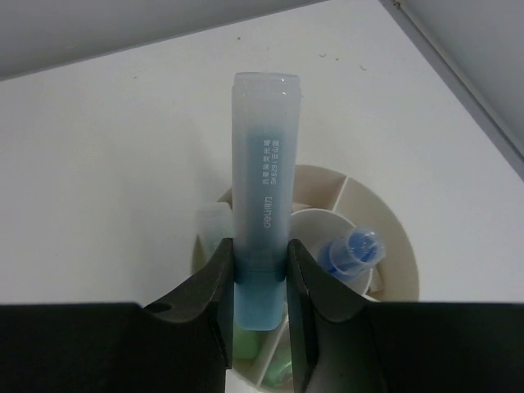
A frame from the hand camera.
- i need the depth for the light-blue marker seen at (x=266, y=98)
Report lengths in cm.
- Looks like 10.3 cm.
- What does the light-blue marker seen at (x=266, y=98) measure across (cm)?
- 2.2 cm wide.
